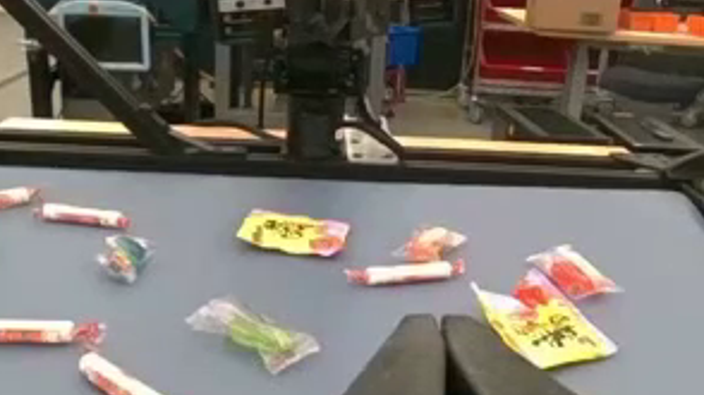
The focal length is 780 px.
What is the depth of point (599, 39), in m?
2.886
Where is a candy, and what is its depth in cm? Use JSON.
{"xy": [108, 377], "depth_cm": 39.9}
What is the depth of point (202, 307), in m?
0.467
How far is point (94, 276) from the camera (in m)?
0.521
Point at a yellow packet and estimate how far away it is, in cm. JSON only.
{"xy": [288, 233], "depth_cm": 60.3}
